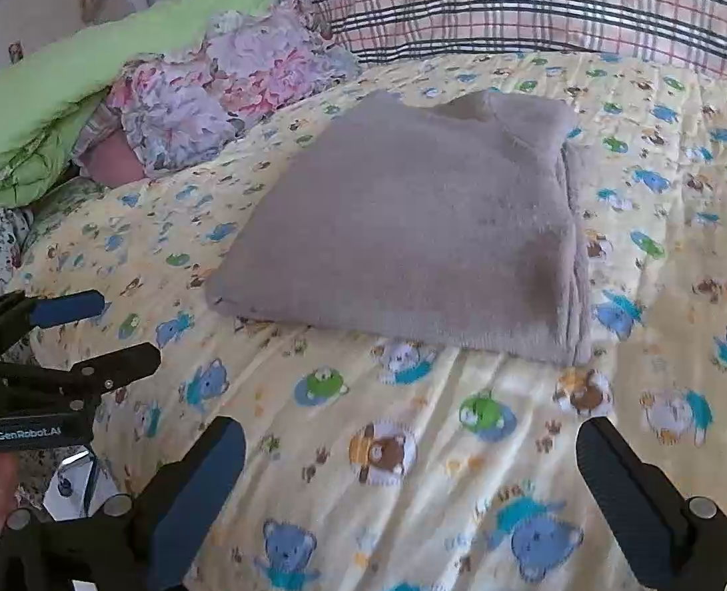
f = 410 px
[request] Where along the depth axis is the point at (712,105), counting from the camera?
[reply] The point at (712,105) lies at roughly 0.308 metres from the camera.
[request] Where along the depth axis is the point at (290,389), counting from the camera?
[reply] The point at (290,389) lies at roughly 0.209 metres from the camera.
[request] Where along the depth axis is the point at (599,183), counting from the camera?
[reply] The point at (599,183) lies at roughly 0.285 metres from the camera.
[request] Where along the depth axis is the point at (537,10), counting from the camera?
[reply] The point at (537,10) lies at roughly 0.444 metres from the camera.
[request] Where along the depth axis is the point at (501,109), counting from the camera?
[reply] The point at (501,109) lies at roughly 0.288 metres from the camera.
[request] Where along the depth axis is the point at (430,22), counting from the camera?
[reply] The point at (430,22) lies at roughly 0.552 metres from the camera.
